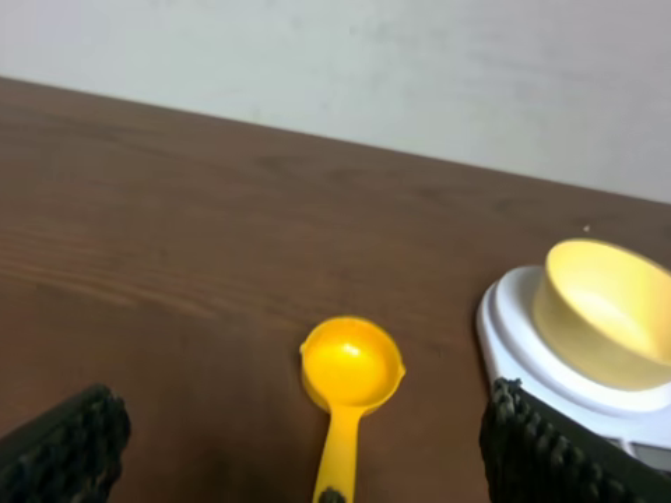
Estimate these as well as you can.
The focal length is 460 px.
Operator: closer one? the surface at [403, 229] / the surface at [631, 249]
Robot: The surface at [403, 229].
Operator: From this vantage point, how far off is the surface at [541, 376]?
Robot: 32.0 cm.
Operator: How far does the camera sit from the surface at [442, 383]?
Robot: 33.1 cm.
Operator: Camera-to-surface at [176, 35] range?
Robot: 53.2 cm.
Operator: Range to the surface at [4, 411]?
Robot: 24.4 cm.
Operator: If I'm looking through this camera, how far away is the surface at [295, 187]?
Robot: 49.7 cm.
